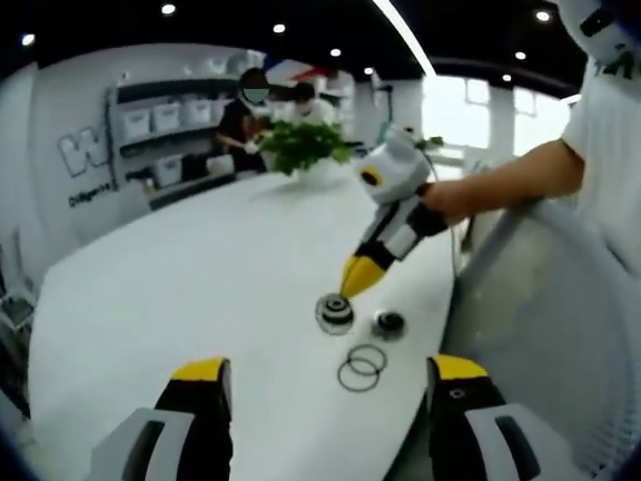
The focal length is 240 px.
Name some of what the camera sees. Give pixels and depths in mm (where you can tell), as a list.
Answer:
- loose rings (360, 366)
- potted plant (305, 144): 862 mm

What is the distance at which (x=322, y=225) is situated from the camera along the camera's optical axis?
609mm

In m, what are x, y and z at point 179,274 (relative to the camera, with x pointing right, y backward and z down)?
(-0.291, -0.424, 0.067)

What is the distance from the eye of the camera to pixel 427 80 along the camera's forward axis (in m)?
3.98

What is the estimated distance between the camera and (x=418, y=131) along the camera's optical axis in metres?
4.52

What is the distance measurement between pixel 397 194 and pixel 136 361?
40.7 cm

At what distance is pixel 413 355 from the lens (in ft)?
0.77

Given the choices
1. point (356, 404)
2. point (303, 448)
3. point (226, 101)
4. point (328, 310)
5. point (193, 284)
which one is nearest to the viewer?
point (303, 448)

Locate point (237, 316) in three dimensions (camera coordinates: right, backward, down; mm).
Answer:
(-120, -315, 109)

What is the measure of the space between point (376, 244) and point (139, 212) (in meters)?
1.25

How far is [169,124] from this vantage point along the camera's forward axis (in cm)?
167.3

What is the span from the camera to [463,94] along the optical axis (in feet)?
11.90

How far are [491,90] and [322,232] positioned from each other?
5421 mm

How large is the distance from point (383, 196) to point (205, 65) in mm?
2585

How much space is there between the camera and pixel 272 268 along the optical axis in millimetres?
429

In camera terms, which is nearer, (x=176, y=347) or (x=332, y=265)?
(x=176, y=347)

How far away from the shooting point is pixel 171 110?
163.6 cm

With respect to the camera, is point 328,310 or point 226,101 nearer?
point 328,310
